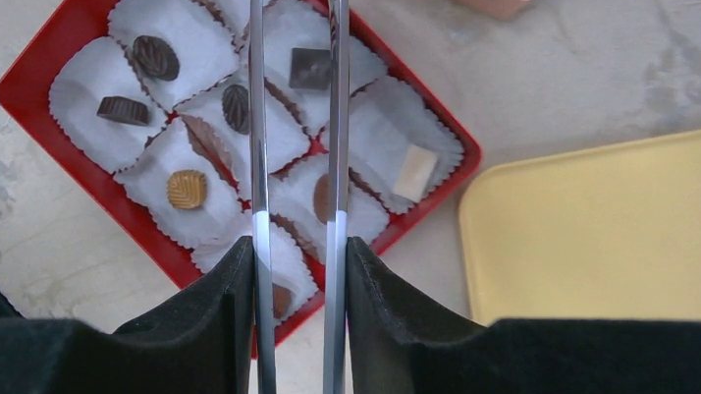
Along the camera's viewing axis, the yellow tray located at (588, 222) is 30.0 cm out.
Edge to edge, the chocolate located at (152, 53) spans 3.5 cm.
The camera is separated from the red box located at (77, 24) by 27.7 cm.
